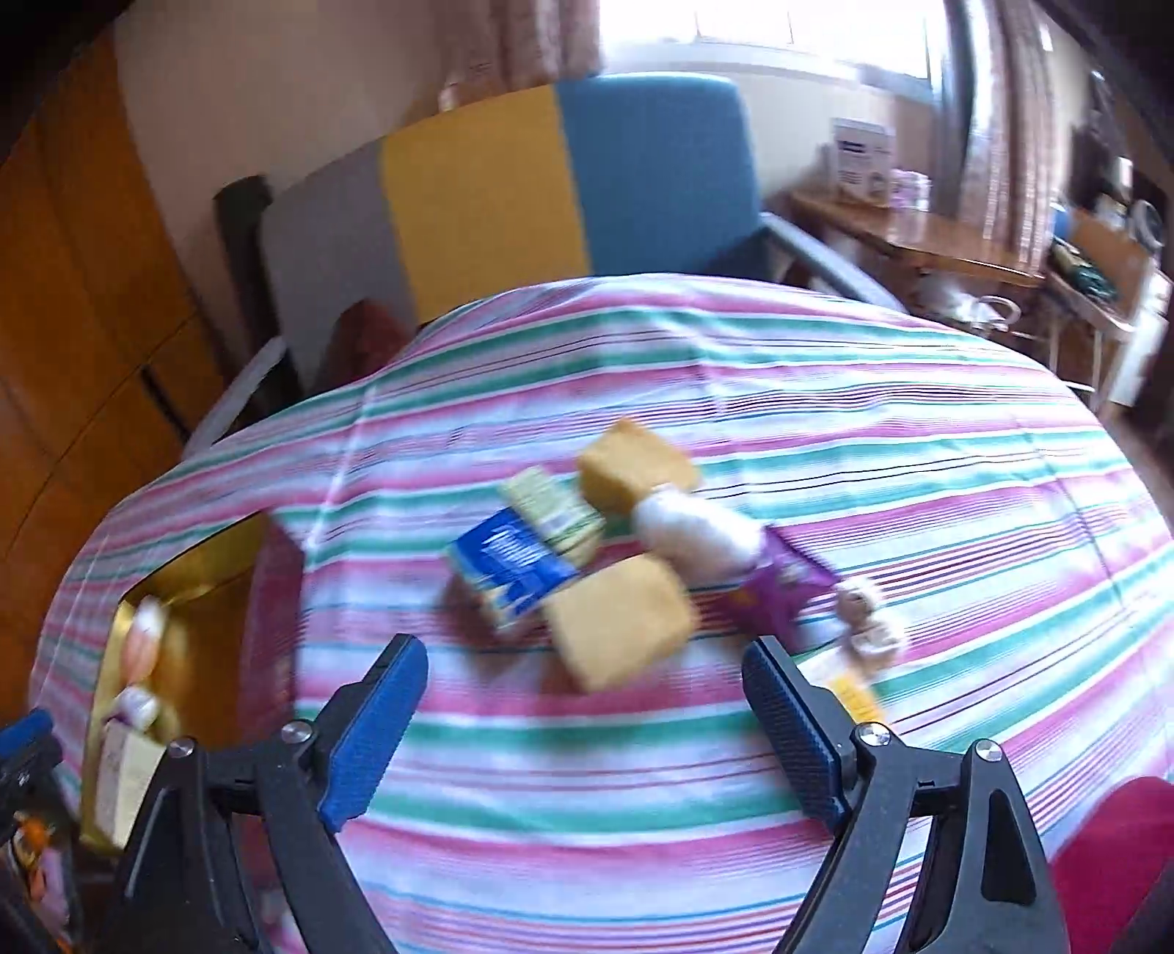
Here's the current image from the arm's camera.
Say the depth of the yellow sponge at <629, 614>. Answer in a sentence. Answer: The yellow sponge at <629, 614> sits 21.8 centimeters from the camera.
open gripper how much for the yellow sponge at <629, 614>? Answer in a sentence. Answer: The breadth of the yellow sponge at <629, 614> is about 7.1 centimeters.
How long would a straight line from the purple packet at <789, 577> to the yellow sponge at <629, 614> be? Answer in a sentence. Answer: From the purple packet at <789, 577> to the yellow sponge at <629, 614> it is 8.5 centimeters.
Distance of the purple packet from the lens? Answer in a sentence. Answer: Looking through the camera, the purple packet is about 21.4 centimeters away.
